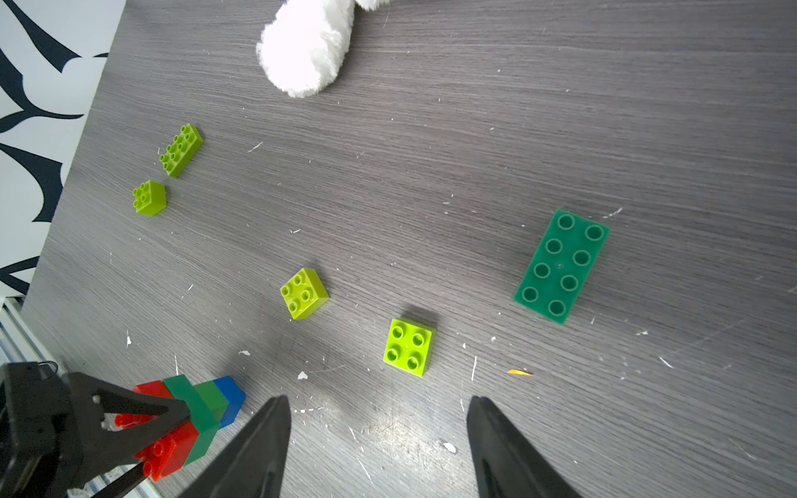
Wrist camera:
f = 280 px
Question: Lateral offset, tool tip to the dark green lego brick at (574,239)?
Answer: 11.9 cm to the right

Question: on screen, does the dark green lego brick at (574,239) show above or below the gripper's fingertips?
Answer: above

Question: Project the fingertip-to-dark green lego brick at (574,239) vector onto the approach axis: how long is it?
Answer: about 10.0 cm

